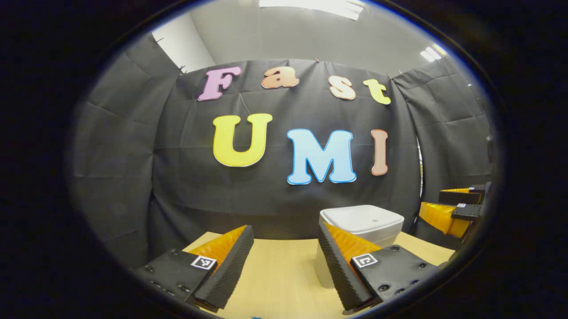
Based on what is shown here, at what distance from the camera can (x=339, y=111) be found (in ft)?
2.558

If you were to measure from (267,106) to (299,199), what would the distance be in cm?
63.5

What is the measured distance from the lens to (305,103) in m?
0.780

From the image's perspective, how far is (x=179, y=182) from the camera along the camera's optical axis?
73.9cm

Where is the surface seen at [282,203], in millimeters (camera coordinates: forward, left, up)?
(750, 1, -242)

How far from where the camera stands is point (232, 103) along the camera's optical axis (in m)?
0.776

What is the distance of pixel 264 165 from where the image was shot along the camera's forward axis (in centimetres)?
75.6

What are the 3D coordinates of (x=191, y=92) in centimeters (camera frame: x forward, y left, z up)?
(77.9, 69.9, 61.6)

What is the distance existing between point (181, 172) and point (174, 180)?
93 millimetres

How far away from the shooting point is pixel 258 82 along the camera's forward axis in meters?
0.790

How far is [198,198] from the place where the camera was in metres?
0.739

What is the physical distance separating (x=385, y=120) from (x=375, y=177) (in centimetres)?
48.1

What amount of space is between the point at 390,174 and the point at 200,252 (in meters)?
1.065

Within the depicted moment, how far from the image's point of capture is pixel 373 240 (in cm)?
24.9
